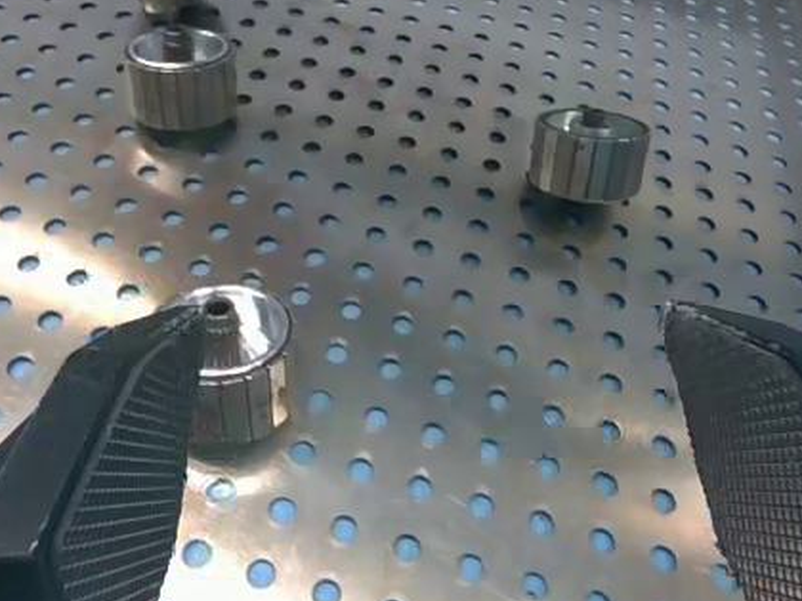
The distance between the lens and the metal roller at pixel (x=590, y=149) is 24 cm.
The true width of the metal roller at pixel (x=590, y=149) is 4 cm.
